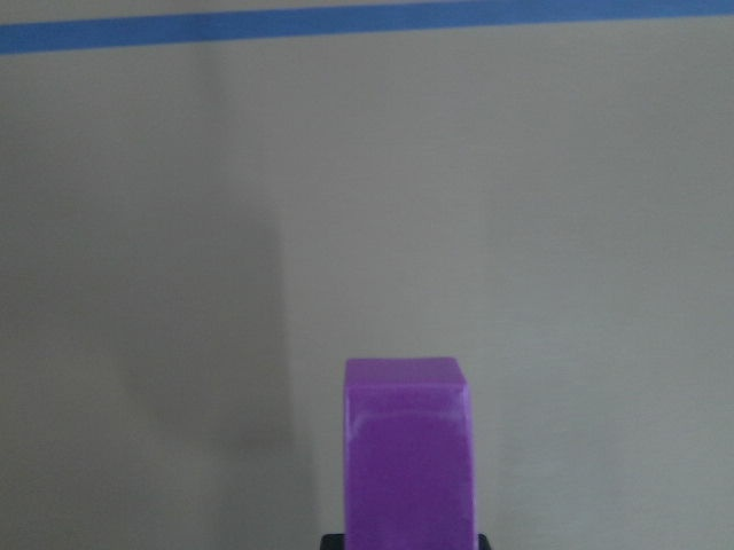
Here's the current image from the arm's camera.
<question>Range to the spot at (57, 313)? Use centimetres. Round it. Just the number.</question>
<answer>21</answer>
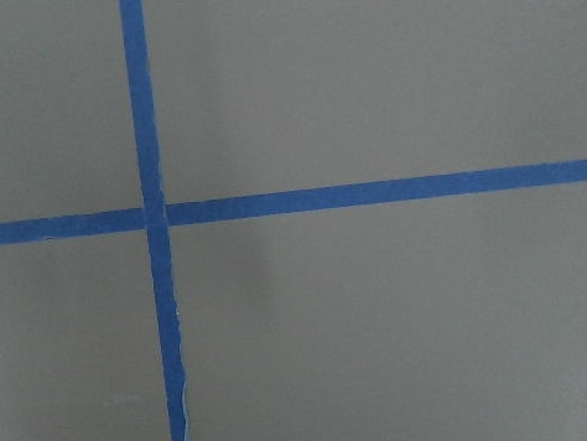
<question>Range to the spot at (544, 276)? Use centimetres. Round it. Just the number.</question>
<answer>26</answer>
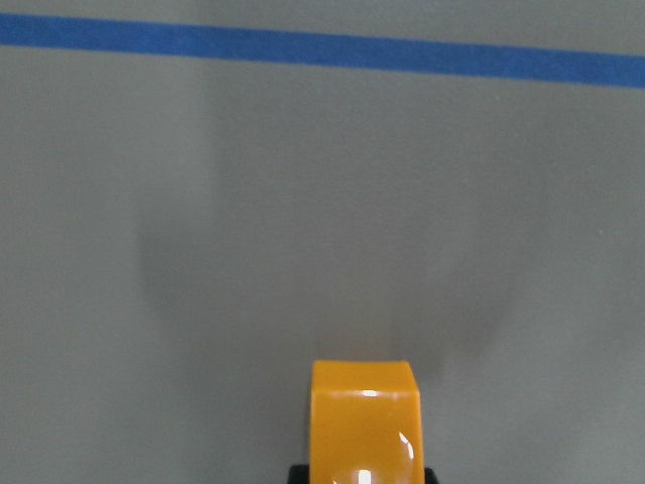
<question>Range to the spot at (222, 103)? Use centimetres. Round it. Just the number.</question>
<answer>16</answer>
